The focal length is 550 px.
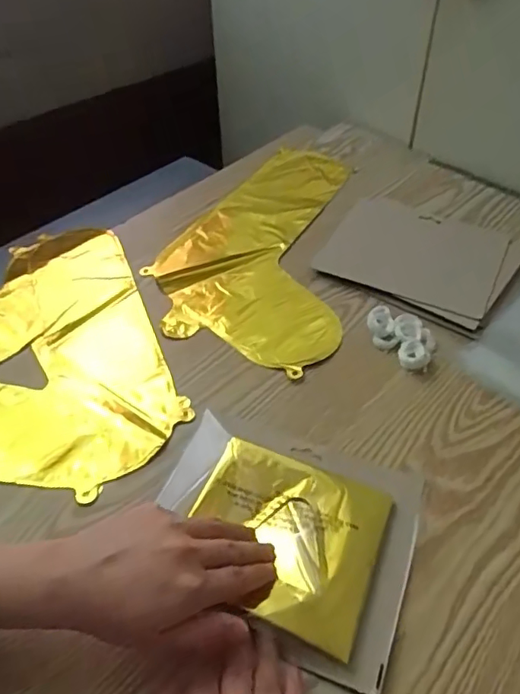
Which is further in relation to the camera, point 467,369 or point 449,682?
point 467,369

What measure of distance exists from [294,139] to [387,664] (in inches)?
28.77

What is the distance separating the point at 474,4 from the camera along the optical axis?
28.08 inches

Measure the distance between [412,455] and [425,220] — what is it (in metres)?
0.356

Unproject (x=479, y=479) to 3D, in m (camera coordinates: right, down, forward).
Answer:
(0.179, 0.108, 0.447)

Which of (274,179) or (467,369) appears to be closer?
(467,369)

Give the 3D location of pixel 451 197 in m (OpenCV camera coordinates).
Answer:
(0.264, -0.206, 0.756)

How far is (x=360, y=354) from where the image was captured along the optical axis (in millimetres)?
545

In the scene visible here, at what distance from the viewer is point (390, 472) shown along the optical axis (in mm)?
449

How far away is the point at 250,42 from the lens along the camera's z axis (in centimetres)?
139.3

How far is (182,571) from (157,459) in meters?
0.152

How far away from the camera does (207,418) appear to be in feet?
1.604

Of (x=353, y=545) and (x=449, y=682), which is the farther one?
(x=353, y=545)

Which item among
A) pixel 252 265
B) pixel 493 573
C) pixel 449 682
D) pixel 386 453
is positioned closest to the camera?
pixel 449 682

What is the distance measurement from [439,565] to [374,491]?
0.228 ft

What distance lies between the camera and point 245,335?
565 millimetres

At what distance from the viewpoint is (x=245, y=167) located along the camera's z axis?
0.806 metres

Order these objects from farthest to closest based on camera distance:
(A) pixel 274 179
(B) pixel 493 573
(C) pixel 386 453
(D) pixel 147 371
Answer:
(A) pixel 274 179 → (D) pixel 147 371 → (C) pixel 386 453 → (B) pixel 493 573

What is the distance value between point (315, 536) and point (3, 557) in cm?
20.8

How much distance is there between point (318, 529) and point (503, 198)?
57.3 cm

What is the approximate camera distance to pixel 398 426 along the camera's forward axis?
1.586ft

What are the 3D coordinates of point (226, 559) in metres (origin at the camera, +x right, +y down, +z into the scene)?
(-0.022, 0.136, 0.351)

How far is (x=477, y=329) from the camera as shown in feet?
1.848
